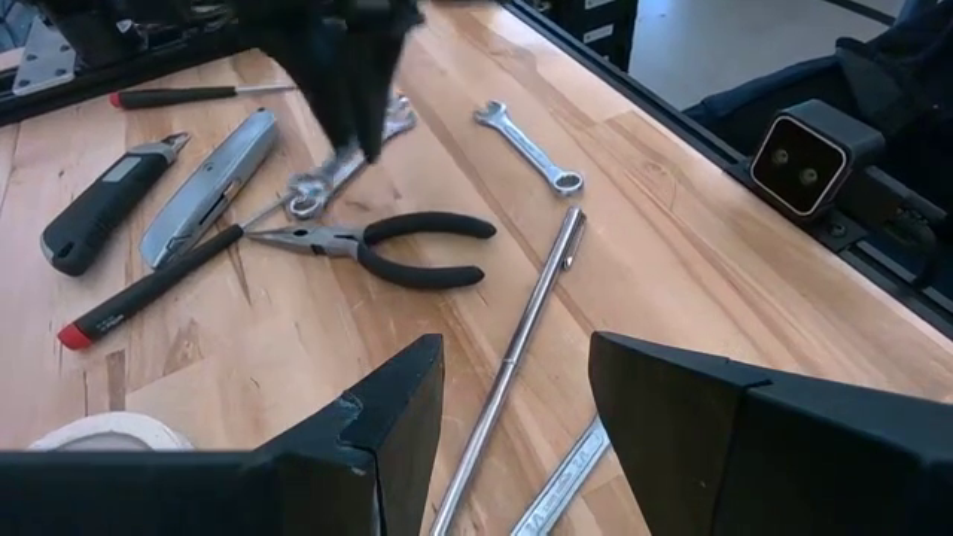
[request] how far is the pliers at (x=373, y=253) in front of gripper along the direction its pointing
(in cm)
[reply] Roughly 16.8 cm ahead of the tips.
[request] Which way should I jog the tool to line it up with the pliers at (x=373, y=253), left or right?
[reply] That's left.
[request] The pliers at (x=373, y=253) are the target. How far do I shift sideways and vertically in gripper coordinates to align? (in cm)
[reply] Shift 7.3 cm to the left and 2.9 cm down.
